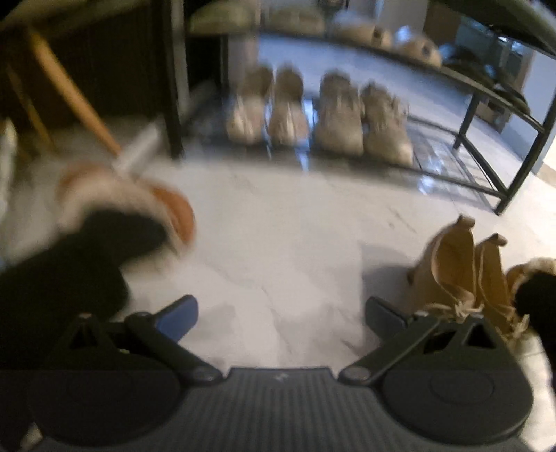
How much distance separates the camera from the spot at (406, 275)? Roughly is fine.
Approximately 334 mm.
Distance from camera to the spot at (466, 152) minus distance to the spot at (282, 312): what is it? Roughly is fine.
It's 357 mm deeper.
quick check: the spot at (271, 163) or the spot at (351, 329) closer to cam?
The nearer one is the spot at (351, 329).
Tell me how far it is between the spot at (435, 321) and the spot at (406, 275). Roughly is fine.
~281 mm
